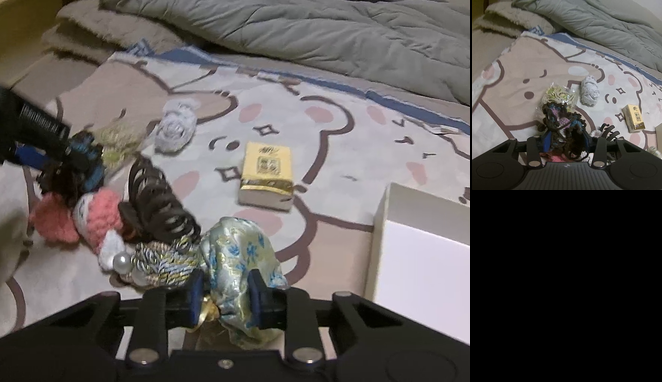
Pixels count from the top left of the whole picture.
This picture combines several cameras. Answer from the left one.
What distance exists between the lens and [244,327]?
0.362 feet

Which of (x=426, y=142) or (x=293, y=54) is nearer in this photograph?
(x=426, y=142)

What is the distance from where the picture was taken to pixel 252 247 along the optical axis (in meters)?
0.135

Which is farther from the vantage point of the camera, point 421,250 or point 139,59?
point 139,59

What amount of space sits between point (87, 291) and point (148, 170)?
0.125 meters

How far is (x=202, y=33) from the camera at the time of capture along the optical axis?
62.3 cm

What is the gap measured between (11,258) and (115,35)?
1.947 feet

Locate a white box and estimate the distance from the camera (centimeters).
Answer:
(447, 264), 22.1 centimeters

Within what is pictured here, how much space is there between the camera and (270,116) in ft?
1.320

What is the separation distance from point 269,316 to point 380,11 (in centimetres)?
93.2

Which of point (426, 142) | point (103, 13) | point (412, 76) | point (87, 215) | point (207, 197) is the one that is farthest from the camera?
point (103, 13)

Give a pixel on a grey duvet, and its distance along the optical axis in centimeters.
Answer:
[296, 13], 59.0 centimeters

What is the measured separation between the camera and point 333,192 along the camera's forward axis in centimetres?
30.2

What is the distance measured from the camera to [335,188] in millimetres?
305

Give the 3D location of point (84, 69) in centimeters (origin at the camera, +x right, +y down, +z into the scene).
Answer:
(-40.3, -33.6, 62.8)

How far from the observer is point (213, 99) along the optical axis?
0.444 meters

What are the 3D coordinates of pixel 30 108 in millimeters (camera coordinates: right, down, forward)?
(-137, -58, 146)

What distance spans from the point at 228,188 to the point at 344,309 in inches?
9.23

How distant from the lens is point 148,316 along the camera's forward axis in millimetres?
71
